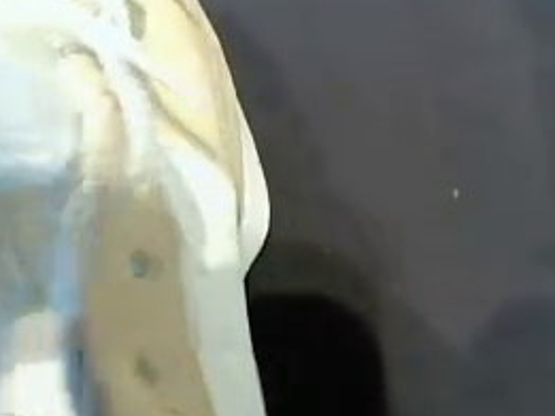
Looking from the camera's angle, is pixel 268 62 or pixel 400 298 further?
pixel 268 62

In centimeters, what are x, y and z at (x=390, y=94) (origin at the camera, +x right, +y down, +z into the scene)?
(4.4, -4.8, 17.5)

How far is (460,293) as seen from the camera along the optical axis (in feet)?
0.495

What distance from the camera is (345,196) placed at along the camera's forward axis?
162mm

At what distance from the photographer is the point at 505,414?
137 mm

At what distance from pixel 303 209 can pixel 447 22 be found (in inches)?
4.62

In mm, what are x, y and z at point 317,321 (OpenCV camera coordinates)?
(14, 39, 149)

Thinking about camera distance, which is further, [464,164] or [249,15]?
[249,15]

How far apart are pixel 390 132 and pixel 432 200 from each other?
3.1cm

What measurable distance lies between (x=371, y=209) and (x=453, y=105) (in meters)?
0.061

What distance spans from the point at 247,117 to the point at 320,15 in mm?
62

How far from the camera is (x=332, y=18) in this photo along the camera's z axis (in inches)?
7.37

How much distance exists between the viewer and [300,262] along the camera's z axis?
6.11 inches

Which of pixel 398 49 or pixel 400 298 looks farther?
pixel 398 49

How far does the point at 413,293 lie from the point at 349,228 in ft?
0.107

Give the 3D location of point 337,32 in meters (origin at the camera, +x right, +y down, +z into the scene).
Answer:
(0.025, -0.078, 0.184)

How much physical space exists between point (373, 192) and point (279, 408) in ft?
0.277

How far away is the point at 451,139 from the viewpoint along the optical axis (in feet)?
0.554

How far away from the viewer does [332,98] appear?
17.4 centimetres

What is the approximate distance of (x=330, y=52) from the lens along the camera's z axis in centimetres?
18.1

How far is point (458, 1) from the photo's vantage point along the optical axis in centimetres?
19.3
